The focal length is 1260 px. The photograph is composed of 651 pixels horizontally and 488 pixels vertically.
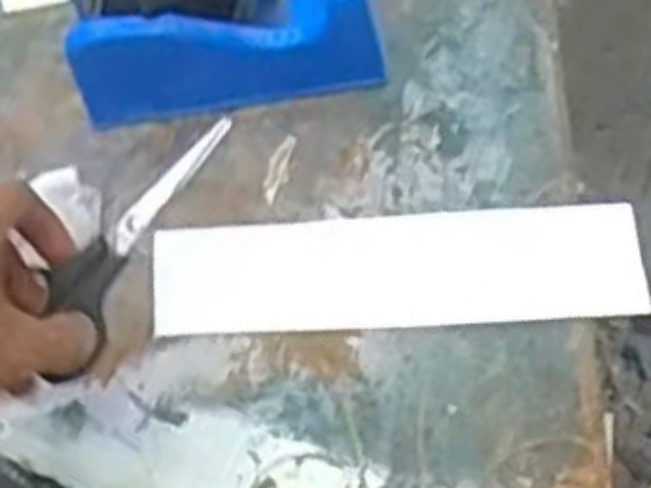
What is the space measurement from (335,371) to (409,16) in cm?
20.3

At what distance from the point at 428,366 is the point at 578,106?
0.903 meters

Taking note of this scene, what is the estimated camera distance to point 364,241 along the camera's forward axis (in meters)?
0.654

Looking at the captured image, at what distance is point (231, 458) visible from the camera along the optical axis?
62.8 cm

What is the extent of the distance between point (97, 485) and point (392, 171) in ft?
0.720

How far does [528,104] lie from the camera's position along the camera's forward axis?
0.670 meters

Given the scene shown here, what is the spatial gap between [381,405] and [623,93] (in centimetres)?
93.5

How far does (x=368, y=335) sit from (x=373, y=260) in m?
0.039

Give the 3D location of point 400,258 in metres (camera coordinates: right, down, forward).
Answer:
(0.039, 0.007, 0.647)

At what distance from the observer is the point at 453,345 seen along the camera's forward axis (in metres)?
0.633

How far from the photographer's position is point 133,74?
64.9cm

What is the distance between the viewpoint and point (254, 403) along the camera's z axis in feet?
2.087

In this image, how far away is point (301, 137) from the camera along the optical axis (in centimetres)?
68.0

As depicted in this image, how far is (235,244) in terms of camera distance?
66.1 centimetres

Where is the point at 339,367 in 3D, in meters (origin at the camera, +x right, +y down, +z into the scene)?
(0.007, 0.063, 0.638)

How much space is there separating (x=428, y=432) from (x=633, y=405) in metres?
0.787

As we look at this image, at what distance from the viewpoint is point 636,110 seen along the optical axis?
146.3 centimetres

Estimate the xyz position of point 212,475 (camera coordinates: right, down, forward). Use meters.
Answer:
(-0.055, 0.114, 0.625)
